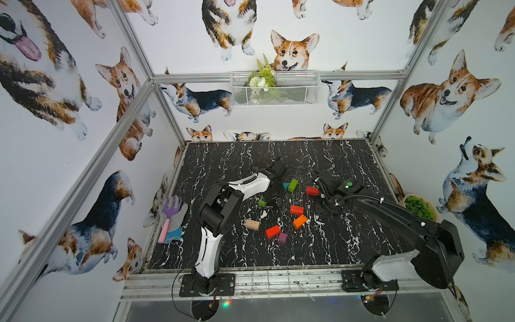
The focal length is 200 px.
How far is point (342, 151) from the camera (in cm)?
119.1
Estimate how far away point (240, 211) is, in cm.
94.2
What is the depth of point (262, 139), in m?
1.280
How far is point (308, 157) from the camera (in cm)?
115.9
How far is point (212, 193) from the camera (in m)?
0.559
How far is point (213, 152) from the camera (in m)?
1.194
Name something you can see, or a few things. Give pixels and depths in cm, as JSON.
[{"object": "red block small", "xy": [311, 191], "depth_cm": 99.3}, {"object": "orange block", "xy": [300, 221], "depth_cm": 88.8}, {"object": "red block", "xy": [295, 210], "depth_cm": 92.3}, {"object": "purple cube block", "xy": [283, 236], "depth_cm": 86.2}, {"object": "natural wood block", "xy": [253, 224], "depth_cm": 87.7}, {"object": "red block", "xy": [271, 232], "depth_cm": 85.6}]
